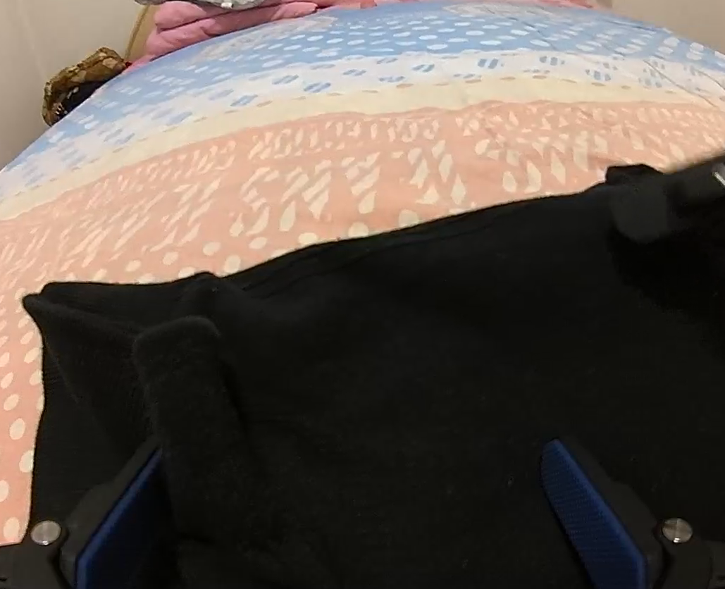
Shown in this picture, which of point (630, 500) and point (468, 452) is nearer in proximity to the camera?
point (630, 500)

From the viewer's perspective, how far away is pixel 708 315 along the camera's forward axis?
0.403ft

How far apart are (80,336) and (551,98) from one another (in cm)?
36.1

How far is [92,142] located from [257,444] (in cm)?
51.1

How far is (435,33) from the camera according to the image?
58.1cm

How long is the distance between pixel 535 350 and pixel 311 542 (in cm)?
8.5

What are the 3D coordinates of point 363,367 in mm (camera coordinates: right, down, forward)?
(0, 22, 130)

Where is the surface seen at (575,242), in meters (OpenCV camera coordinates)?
(0.082, -0.021, 0.152)

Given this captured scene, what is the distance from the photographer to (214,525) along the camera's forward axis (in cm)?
8.9

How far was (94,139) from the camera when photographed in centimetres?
45.2

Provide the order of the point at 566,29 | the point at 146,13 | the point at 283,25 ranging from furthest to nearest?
the point at 146,13 → the point at 283,25 → the point at 566,29

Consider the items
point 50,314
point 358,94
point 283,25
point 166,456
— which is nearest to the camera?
point 166,456

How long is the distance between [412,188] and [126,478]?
0.192 meters

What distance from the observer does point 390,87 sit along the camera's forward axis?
36.4cm

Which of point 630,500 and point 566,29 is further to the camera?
point 566,29

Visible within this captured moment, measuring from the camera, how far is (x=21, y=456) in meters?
0.123

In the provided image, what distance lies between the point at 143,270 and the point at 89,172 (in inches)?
9.50

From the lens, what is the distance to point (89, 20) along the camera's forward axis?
4.235ft

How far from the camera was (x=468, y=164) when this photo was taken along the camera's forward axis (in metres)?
0.236

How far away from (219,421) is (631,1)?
224.4 cm

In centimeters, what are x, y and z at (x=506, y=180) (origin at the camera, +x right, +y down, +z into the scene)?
(7.7, -6.2, 21.7)

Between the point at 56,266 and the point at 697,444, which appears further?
the point at 56,266

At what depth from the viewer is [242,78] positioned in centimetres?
47.9
